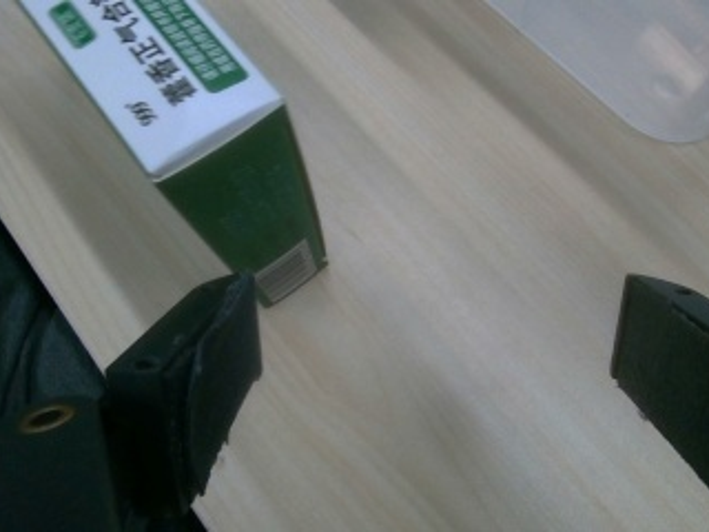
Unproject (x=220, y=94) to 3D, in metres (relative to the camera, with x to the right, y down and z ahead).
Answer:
(-0.024, -0.031, 0.087)

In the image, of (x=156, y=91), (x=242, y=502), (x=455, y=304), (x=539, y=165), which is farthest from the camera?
(x=539, y=165)

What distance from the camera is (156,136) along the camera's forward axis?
0.277ft

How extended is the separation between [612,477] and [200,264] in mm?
158

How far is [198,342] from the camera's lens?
0.239ft

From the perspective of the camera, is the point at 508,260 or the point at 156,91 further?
the point at 508,260

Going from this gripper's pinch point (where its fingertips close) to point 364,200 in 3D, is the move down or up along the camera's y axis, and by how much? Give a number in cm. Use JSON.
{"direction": "up", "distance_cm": 3.1}

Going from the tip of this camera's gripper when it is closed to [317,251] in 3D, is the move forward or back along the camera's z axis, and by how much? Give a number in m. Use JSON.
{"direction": "forward", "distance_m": 0.045}

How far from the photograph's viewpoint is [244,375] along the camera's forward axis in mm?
92

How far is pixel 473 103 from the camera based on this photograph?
7.93 inches

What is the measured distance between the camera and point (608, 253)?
179mm

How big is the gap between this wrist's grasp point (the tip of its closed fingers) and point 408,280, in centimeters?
6.2

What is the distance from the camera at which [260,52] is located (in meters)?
0.210

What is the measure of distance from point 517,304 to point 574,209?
0.048m

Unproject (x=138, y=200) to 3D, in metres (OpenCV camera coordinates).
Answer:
(-0.079, -0.024, 0.184)

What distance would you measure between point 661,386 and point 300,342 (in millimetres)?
112

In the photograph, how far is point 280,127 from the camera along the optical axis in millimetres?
93

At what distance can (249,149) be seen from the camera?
0.092m

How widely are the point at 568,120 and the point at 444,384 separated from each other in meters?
0.125

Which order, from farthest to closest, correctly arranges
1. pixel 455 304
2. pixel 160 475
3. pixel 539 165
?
pixel 539 165, pixel 455 304, pixel 160 475

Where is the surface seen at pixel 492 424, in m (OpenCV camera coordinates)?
(0.046, 0.053, 0.157)

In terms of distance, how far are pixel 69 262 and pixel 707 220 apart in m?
0.243

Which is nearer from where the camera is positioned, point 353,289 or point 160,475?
point 160,475

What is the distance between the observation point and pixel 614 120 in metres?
0.200

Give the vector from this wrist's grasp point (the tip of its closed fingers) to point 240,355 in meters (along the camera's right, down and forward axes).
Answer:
(-0.038, 0.010, -0.023)

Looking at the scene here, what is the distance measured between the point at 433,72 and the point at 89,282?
15.8 centimetres

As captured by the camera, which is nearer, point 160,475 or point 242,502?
point 160,475
